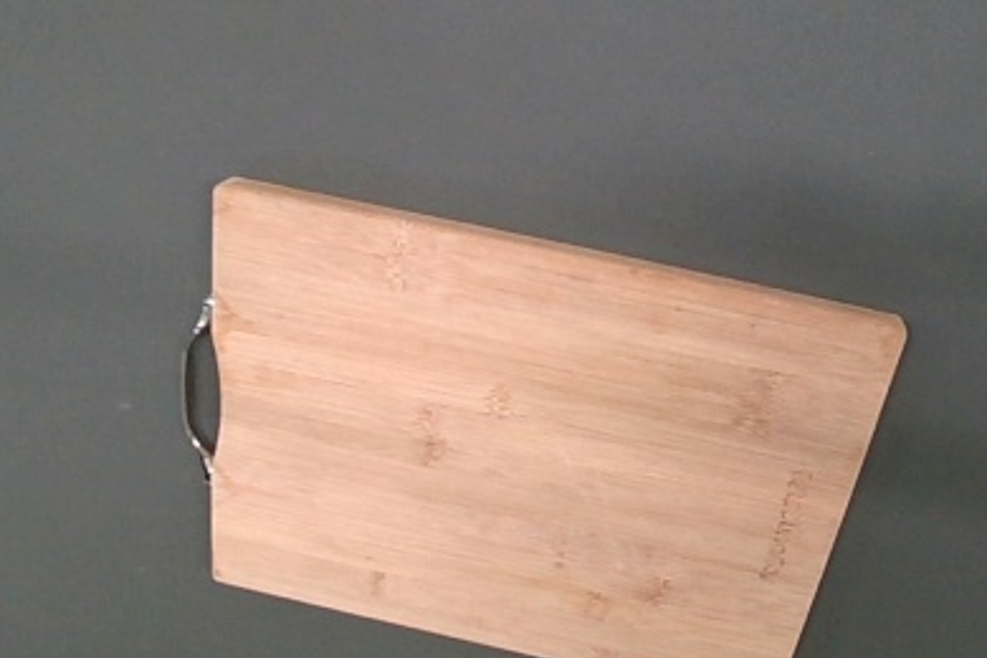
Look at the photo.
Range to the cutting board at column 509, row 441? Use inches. 19.6
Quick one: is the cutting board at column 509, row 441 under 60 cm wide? Yes
